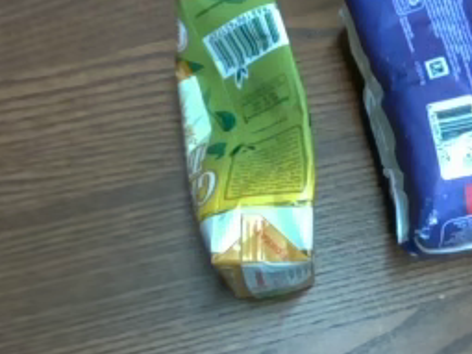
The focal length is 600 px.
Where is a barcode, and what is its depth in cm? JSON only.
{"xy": [252, 36], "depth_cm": 24.3}
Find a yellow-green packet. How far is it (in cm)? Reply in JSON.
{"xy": [243, 101], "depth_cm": 25.0}
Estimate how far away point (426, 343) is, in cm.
27.1
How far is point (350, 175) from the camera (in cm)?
29.2
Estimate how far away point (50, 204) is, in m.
0.280
